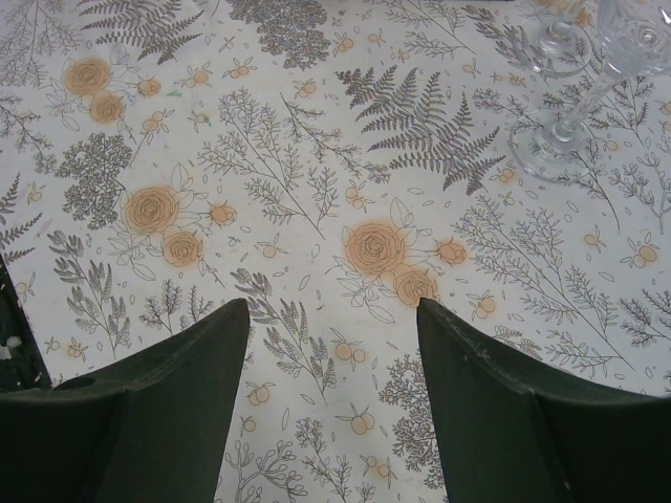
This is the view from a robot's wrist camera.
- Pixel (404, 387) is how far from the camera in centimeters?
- 27.1 centimeters
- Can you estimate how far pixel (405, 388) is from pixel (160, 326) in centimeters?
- 17.1 centimeters
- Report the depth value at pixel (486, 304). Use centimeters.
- 28.9 centimeters
